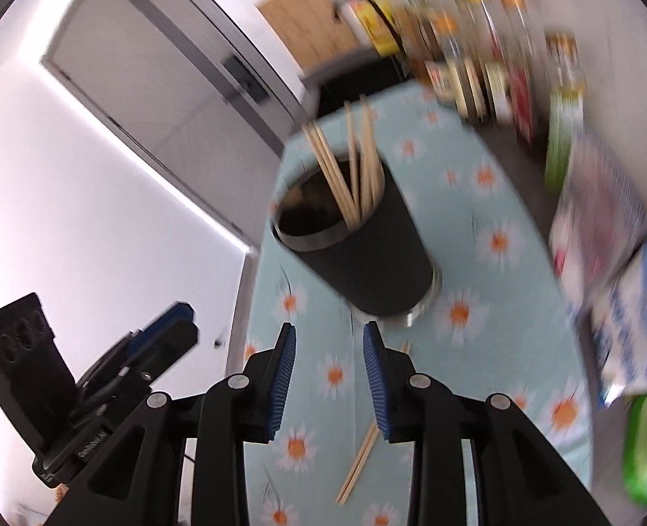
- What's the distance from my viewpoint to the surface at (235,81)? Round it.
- 98 centimetres
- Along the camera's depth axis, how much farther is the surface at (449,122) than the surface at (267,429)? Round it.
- 36 centimetres
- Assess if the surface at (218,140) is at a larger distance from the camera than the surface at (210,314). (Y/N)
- N
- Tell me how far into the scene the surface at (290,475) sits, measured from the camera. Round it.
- 26 centimetres
